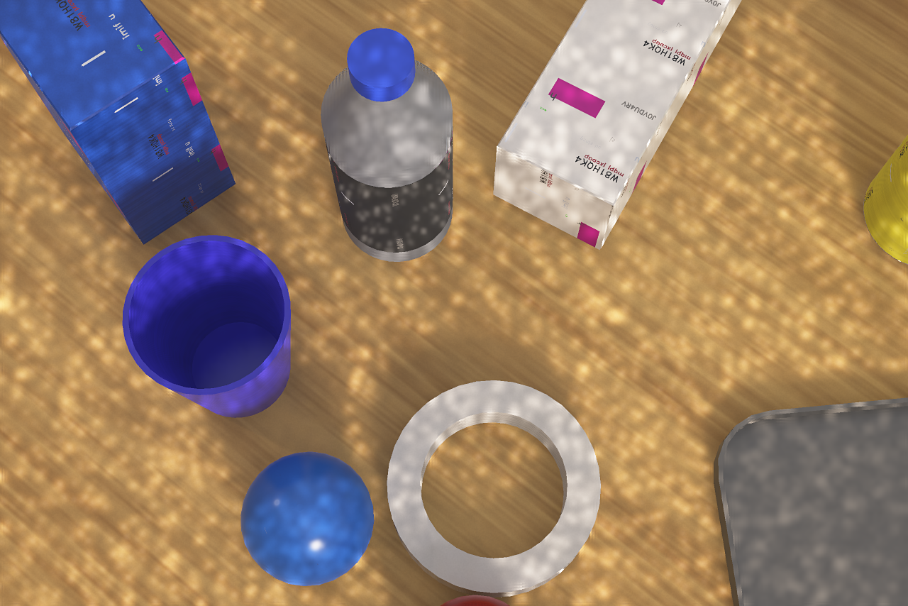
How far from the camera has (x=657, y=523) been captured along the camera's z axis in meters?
0.669

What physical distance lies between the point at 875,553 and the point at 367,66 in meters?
0.365

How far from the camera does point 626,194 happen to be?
692mm

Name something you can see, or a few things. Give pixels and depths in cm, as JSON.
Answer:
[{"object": "bottle", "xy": [390, 147], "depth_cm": 59.2}]

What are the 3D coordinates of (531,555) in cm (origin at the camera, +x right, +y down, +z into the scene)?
(3.9, 12.8, 64.0)

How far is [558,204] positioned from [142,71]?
23.4 cm

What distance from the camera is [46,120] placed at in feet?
2.442

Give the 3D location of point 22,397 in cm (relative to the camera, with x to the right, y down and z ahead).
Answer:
(-23.6, 5.1, 69.1)

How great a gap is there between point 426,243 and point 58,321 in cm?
21.0

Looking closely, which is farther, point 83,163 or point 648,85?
point 83,163

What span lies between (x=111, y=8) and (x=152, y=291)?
13.7cm

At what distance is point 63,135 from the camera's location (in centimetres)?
74.1

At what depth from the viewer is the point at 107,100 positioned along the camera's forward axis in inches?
23.04

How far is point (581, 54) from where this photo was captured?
68.4cm

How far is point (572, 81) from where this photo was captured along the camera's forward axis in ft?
2.228

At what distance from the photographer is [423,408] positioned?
0.665 meters

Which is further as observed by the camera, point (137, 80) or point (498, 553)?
point (498, 553)

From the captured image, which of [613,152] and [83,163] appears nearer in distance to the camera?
[613,152]
